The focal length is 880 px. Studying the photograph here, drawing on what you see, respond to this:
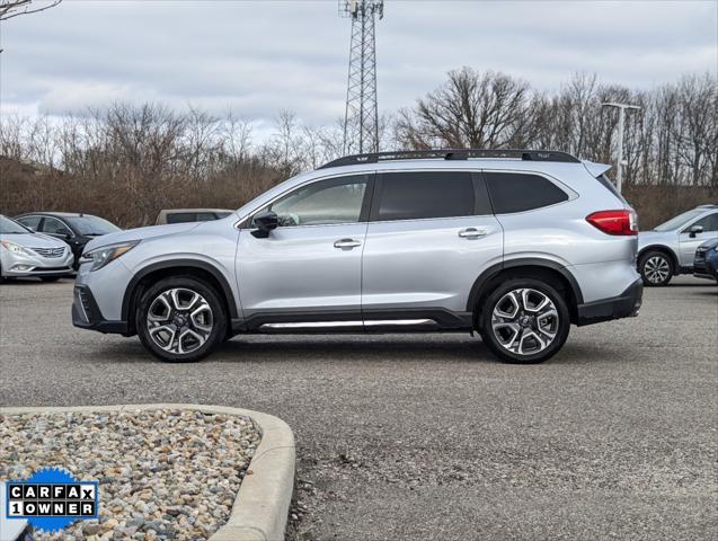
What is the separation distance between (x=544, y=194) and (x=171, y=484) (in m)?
5.29

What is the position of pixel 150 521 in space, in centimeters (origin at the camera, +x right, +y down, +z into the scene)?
(-83, 100, 350)

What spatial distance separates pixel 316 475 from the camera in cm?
480

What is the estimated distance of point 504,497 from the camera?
446cm

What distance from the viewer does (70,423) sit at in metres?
5.09

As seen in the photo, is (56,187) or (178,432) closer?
(178,432)

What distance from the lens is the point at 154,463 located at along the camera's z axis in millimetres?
4281

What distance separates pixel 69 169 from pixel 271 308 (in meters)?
29.3

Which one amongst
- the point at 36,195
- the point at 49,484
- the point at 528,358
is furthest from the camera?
the point at 36,195

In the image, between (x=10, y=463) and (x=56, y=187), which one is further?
(x=56, y=187)

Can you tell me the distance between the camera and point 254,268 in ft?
26.4

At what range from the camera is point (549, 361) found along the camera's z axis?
8.30 metres

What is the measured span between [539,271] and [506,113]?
59.9m

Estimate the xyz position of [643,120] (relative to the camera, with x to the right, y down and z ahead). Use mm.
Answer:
(19011, -10071, 58969)

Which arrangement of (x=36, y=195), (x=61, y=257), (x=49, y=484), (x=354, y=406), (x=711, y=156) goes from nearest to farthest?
(x=49, y=484) < (x=354, y=406) < (x=61, y=257) < (x=36, y=195) < (x=711, y=156)

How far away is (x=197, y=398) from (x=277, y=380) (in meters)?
0.91

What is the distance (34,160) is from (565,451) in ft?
111

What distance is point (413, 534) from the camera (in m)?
3.98

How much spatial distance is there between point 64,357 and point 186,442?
4.35 m

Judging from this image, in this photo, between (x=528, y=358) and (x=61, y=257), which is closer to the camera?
(x=528, y=358)

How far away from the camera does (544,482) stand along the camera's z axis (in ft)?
15.4

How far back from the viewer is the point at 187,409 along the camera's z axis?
5.36 meters

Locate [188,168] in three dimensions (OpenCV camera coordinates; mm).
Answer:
(-7836, -4696, 40562)
